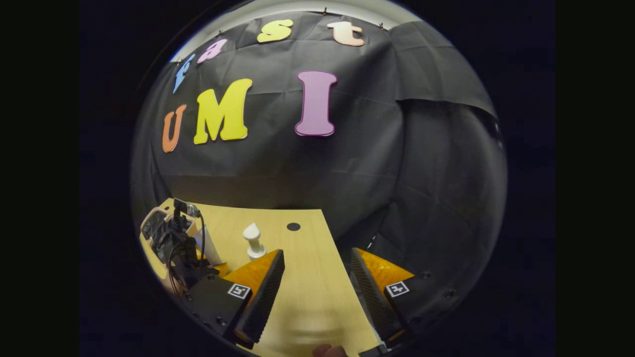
- The point at (300, 168) — depth? A rough figure will do. Write numbers in words.
- seventy-three centimetres
- Quick check: how far is the point at (220, 288) from the point at (339, 230)? A rough figure will do. Write numbers in words.
- eighty-nine centimetres
- I want to know how far the point at (300, 168) is from the point at (218, 191). A rough figure will do. Write numbers in words.
- forty-five centimetres
- What distance separates the point at (216, 282) from the point at (186, 175)? A rough figure will do. Write numbers in words.
- eighty-nine centimetres
- How far from the camera would you say the point at (280, 84) is? A rough figure will do. Write numbers in words.
- fifty-five centimetres
- How far away from the viewer does the point at (339, 230) sit? A rough figure will do. Write numbers in words.
- ninety-two centimetres
